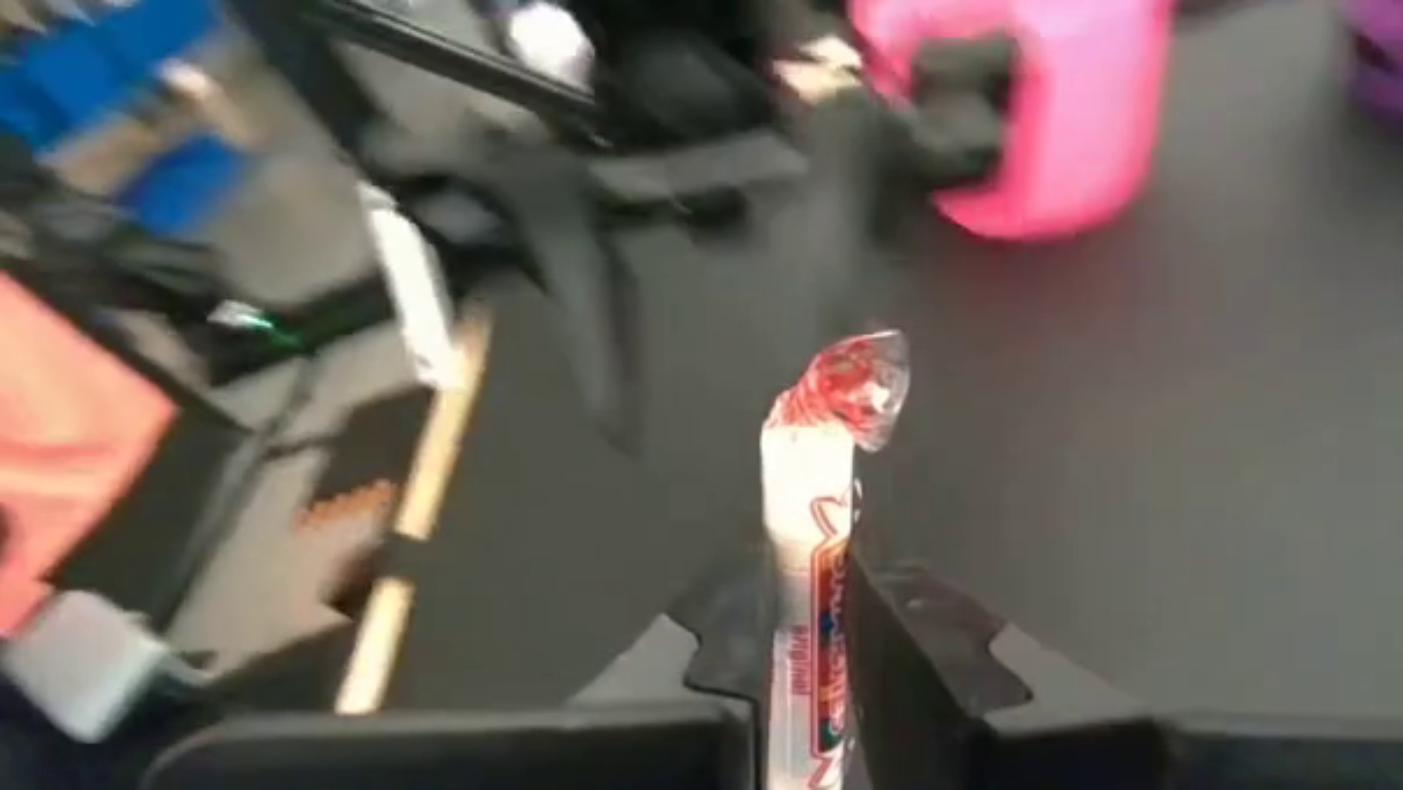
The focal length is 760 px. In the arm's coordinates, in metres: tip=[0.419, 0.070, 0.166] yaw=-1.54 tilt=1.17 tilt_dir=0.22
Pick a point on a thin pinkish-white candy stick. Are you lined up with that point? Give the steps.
Thin pinkish-white candy stick: at (811, 535)
Spot straight below the gripper: (820, 551)
Gap right in the image ≈ 0.002 m
Gap up in the image ≈ -0.004 m
Image right, in the arm's axes = (cos(yaw), sin(yaw)) = (cos(-1.54), sin(-1.54)) = (0.031, -1.000)
Image up, in the arm's axes = (-sin(yaw), cos(yaw)) = (1.000, 0.031)
Move = gap right * image right + gap up * image up = 0.002 * (0.031, -1.000) + (-0.004) * (1.000, 0.031) = (-0.004, -0.002) m
New position = tip + move = (0.419, 0.070) + (-0.004, -0.002) = (0.415, 0.068) m
Length of the move = sqrt((-0.004)^2 + (-0.002)^2) = 0.004 m
Lined up (within 0.02 m)? 0.004 < 0.02, so yes
